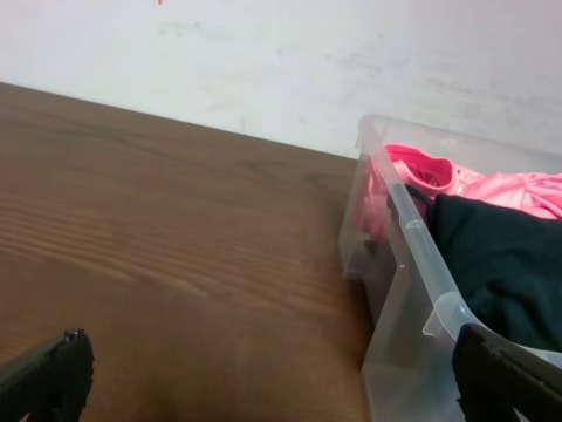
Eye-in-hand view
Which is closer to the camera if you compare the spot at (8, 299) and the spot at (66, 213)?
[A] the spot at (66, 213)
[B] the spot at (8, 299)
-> B
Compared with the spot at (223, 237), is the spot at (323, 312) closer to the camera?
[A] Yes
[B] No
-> A
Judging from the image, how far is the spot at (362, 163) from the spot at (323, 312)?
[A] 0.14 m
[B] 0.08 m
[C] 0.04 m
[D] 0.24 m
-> A
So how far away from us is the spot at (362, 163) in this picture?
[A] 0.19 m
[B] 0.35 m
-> B
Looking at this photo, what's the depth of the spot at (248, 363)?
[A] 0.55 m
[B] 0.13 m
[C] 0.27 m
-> C
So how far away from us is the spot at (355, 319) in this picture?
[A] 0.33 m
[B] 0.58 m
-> A
